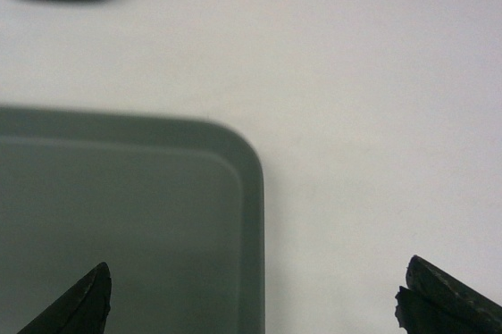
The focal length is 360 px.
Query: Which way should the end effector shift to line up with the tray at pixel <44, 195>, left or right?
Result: left
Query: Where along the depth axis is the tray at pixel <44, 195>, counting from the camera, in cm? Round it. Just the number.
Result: 19
